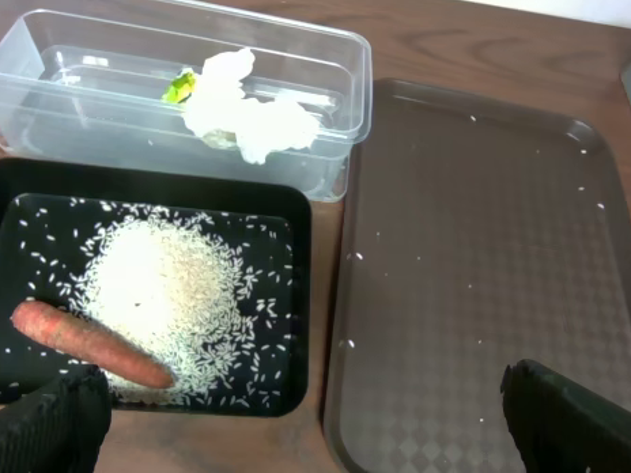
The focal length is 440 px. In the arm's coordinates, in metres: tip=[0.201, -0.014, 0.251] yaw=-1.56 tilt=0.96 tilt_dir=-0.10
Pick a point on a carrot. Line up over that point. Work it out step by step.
Carrot: at (72, 336)
Going straight down, the gripper lands at: (243, 442)
Gap right in the picture ~ -0.127 m
Gap up in the picture ~ 0.065 m
Picture right, in the arm's axes = (cos(yaw), sin(yaw)) = (cos(-1.56), sin(-1.56)) = (0.011, -1.000)
Picture up, in the arm's axes = (-sin(yaw), cos(yaw)) = (1.000, 0.011)
Move = gap right * picture right + gap up * picture up = -0.127 * (0.011, -1.000) + 0.065 * (1.000, 0.011) = (0.064, 0.128) m
Target = tip + move = (0.201, -0.014) + (0.064, 0.128) = (0.265, 0.114) m
Length of the move = sqrt(0.064**2 + 0.128**2) = 0.143 m
Lined up to begin with (within 0.02 m)? 0.143 >= 0.02, so no
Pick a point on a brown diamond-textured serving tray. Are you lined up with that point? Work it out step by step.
Brown diamond-textured serving tray: at (492, 280)
Going straight down, the gripper lands at: (243, 442)
Gap right in the picture ~ 0.223 m
Gap up in the picture ~ 0.142 m
Picture right, in the arm's axes = (cos(yaw), sin(yaw)) = (cos(-1.56), sin(-1.56)) = (0.011, -1.000)
Picture up, in the arm's axes = (-sin(yaw), cos(yaw)) = (1.000, 0.011)
Move = gap right * picture right + gap up * picture up = 0.223 * (0.011, -1.000) + 0.142 * (1.000, 0.011) = (0.144, -0.221) m
Target = tip + move = (0.201, -0.014) + (0.144, -0.221) = (0.345, -0.235) m
Length of the move = sqrt(0.144**2 + (-0.221)**2) = 0.264 m
Lined up (within 0.02 m)? 0.264 >= 0.02, so no
